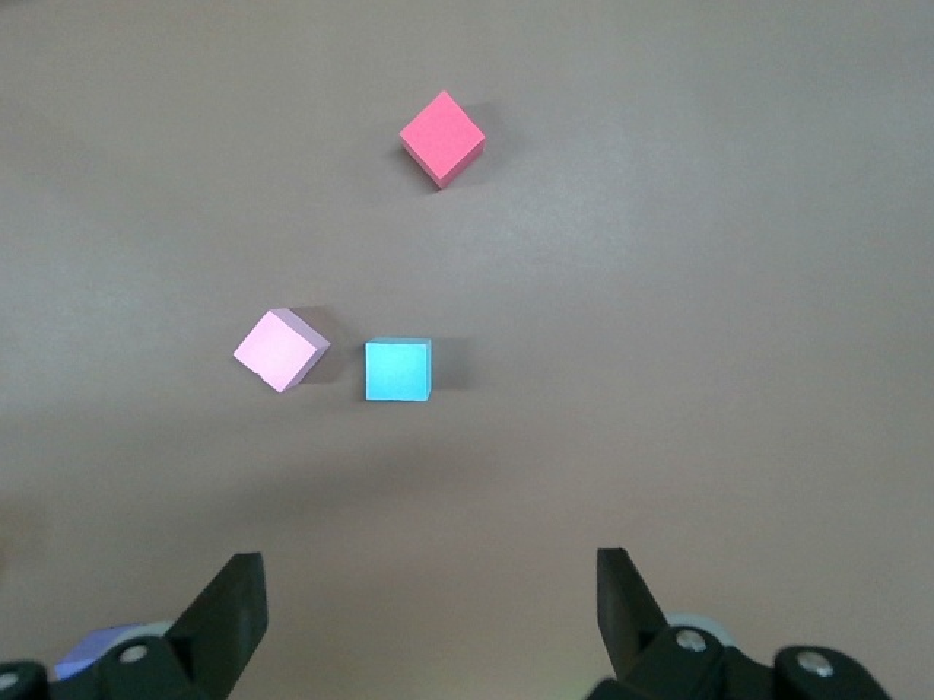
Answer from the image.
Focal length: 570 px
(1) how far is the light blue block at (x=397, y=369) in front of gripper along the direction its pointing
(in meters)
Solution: Roughly 0.405 m.
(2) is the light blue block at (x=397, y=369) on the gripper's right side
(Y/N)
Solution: N.
